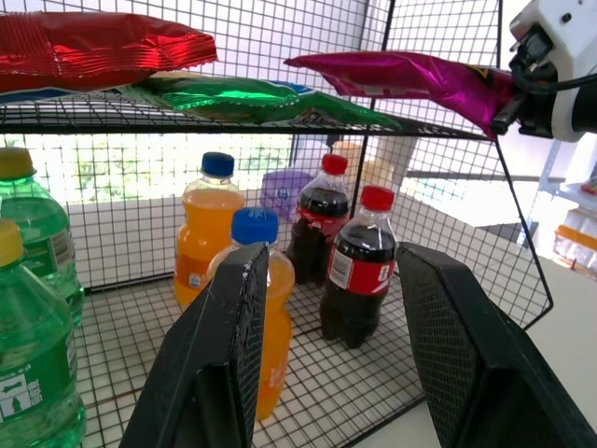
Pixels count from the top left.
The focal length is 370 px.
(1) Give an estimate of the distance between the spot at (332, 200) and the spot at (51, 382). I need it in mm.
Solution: 285 millimetres
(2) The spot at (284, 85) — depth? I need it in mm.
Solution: 198 millimetres
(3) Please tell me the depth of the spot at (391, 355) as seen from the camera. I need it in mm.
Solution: 350 millimetres
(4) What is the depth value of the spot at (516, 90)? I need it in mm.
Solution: 258 millimetres
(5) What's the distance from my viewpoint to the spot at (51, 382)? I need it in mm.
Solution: 191 millimetres
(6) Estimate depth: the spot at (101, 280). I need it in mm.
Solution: 384 millimetres
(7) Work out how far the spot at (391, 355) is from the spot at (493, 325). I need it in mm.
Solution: 310 millimetres
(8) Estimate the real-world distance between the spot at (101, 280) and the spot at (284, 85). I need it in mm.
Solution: 304 millimetres
